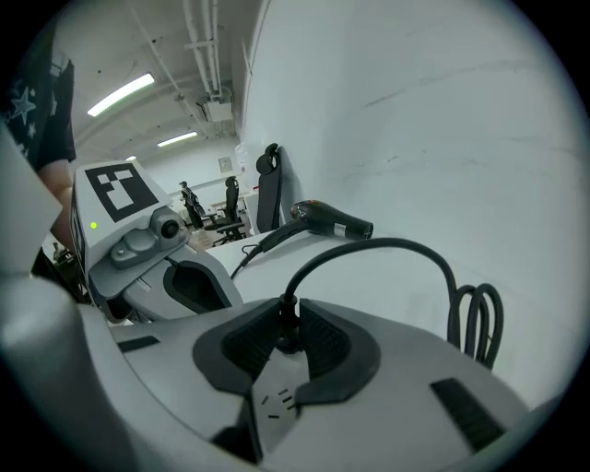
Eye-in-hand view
The z-distance from the camera to the spot at pixel 190,293 is 11 centimeters.
The z-distance from the camera to the spot at pixel 195,207 is 385 centimeters.
The z-distance from the camera to the spot at pixel 281,352 is 11 centimeters.
The z-distance from the camera to the spot at pixel 337,210 is 32 centimeters.
The z-distance from the camera to the spot at pixel 221,114 is 257 centimeters.
The z-distance from the camera to the spot at pixel 233,186 is 208 centimeters.
